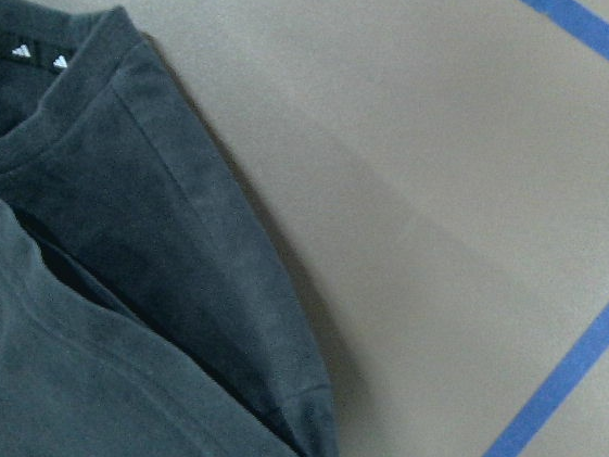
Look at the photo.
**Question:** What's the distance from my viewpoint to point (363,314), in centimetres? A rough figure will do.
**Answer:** 19 cm

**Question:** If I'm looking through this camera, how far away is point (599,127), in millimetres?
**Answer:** 182 mm

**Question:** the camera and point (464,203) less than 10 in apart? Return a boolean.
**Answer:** true

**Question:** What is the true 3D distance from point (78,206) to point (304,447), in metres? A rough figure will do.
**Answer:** 0.12 m

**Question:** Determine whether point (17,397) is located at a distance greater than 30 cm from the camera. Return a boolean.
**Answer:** false

